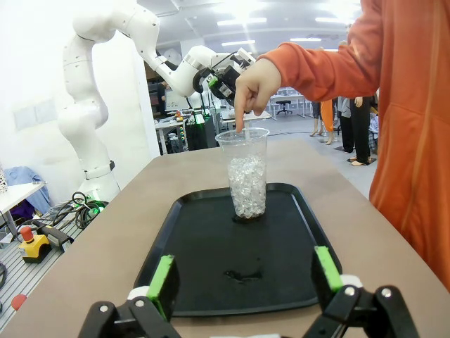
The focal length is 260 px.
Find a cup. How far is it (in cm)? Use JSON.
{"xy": [244, 148], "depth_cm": 39.5}
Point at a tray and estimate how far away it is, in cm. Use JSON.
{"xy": [249, 267], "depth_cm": 31.1}
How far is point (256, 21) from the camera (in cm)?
419.1
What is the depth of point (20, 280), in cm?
48.8
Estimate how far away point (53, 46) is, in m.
1.621
